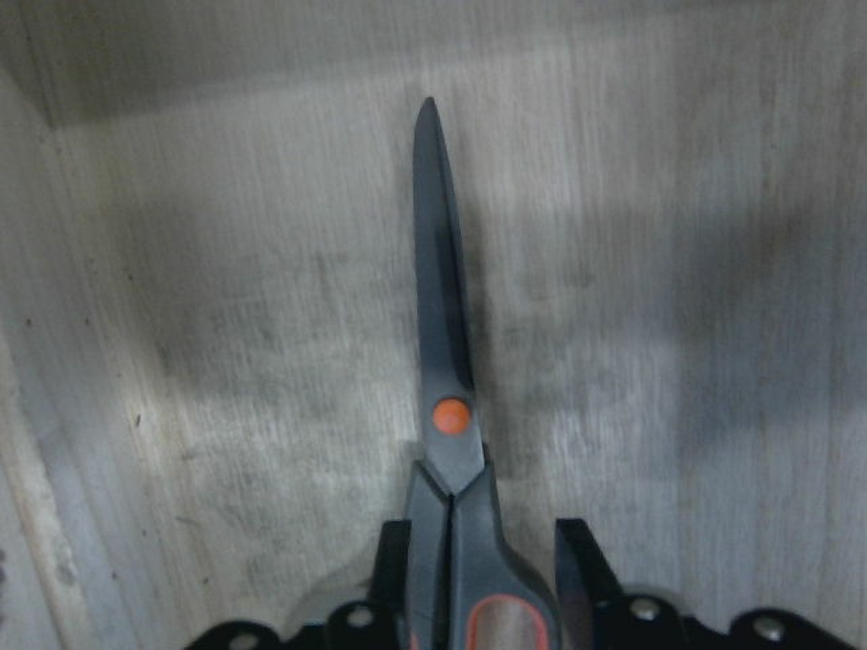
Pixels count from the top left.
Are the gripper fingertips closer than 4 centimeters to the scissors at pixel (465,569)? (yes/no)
Yes

